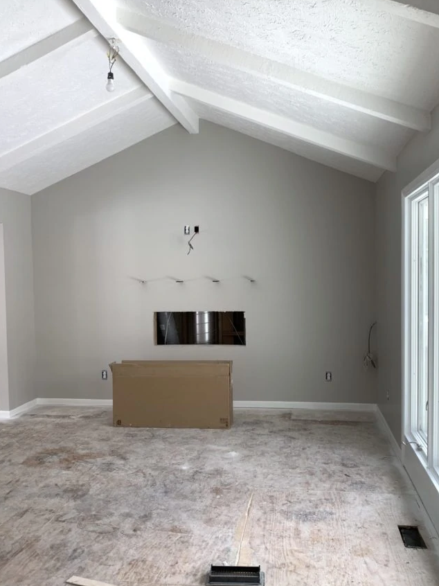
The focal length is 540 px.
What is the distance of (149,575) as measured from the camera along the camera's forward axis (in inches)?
110

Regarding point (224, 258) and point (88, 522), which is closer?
point (88, 522)

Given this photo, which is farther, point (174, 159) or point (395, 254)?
point (174, 159)

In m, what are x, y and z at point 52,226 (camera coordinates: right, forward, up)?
(-2.03, 6.67, 0.81)

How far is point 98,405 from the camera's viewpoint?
6.60 m

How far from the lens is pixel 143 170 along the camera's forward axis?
6.46 meters

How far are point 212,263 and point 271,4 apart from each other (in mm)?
3886

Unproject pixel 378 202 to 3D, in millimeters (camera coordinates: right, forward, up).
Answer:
(1683, 5727, 957)

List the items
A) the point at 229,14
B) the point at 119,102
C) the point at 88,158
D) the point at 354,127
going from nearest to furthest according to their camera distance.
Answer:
the point at 229,14
the point at 354,127
the point at 119,102
the point at 88,158

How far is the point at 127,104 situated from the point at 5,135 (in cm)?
111

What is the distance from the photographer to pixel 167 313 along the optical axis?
254 inches

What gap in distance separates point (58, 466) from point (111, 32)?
3320mm

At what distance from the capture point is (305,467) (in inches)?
171

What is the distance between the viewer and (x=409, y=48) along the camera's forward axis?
2.60m

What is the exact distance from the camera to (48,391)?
22.1 ft

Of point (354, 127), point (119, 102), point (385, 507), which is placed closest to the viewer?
point (385, 507)

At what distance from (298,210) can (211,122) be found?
143cm

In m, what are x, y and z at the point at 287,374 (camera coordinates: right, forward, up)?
(0.78, 6.25, -0.94)

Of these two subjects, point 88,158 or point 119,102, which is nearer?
point 119,102

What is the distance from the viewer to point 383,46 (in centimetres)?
266

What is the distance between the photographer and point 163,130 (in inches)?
252

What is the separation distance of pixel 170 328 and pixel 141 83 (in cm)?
278

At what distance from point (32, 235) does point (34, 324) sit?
1.09 metres
